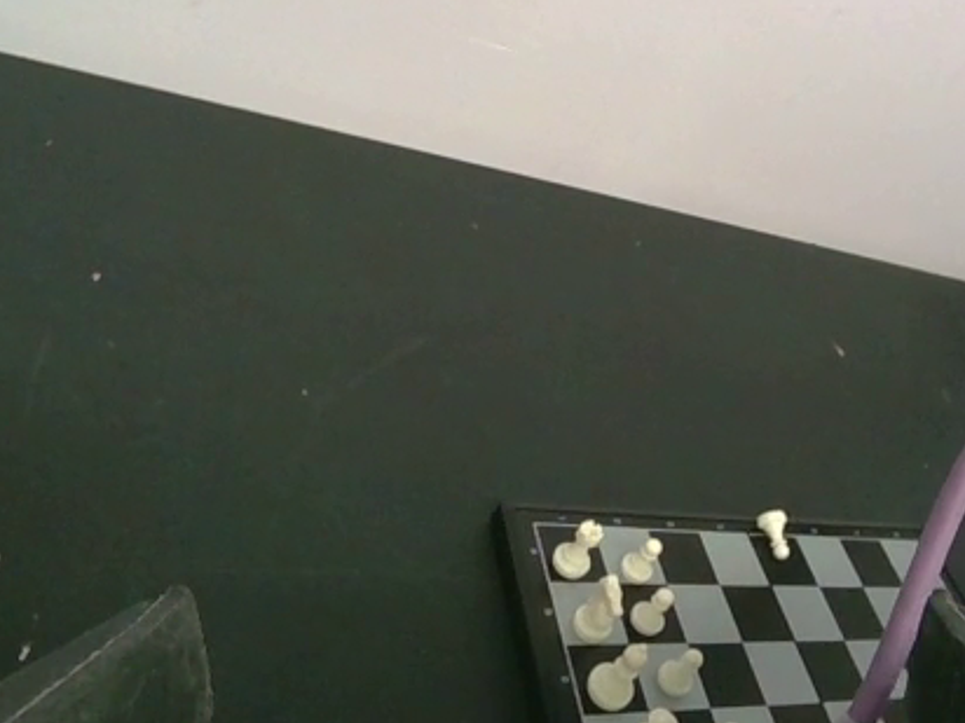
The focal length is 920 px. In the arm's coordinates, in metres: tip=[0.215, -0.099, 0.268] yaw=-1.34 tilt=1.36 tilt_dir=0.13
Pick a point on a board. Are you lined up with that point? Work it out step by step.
Board: pixel (783, 635)
Going straight down, the gripper lands: below the image
Offset right in the image: about 0.222 m
Offset up in the image: about 0.206 m
Image right, in the arm's axes = (cos(yaw), sin(yaw)) = (cos(-1.34), sin(-1.34)) = (0.229, -0.973)
Image up, in the arm's axes = (-sin(yaw), cos(yaw)) = (0.973, 0.229)
Move = offset right * image right + offset up * image up = 0.222 * (0.229, -0.973) + 0.206 * (0.973, 0.229) = (0.251, -0.169) m
New position = tip + move = (0.215, -0.099) + (0.251, -0.169) = (0.466, -0.268) m
Length of the move = sqrt(0.251^2 + (-0.169)^2) = 0.303 m
Lined up (within 0.02 m)? 0.303 >= 0.02, so no
